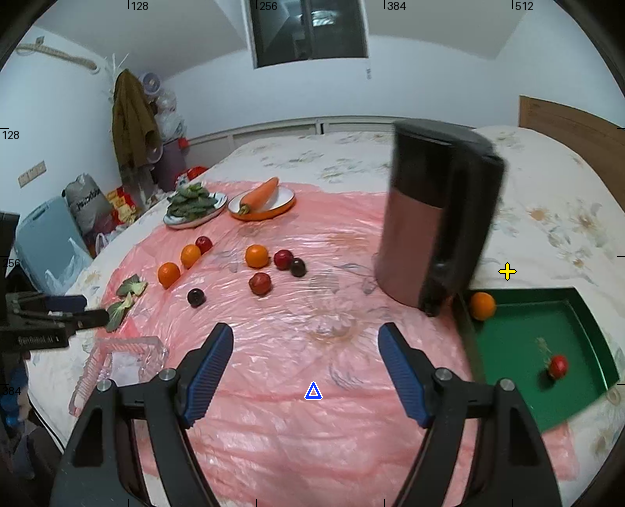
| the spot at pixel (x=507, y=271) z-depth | 31.4 centimetres. |
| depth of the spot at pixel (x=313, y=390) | 21.6 centimetres. |
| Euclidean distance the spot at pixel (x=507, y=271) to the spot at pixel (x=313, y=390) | 37.8 centimetres. |
